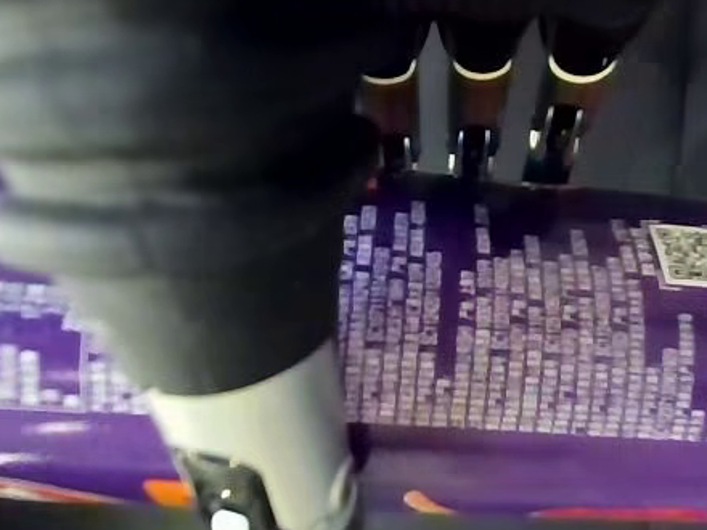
Let me know the depth of the spot at (685, 379).
(1) 0.030 m
(2) 0.051 m
(3) 0.085 m

(3)

How far is the purple can located at (584, 341) from me, looking through this camera?
(1) 0.087 m
(2) 0.044 m

(1)

How far is the spot at (378, 174) from where the picture was taken?
(1) 0.050 m
(2) 0.109 m
(3) 0.238 m

(2)

Next: depth of the spot at (645, 294) minus depth of the spot at (219, 26).
(1) 0.074 m
(2) 0.047 m

(2)

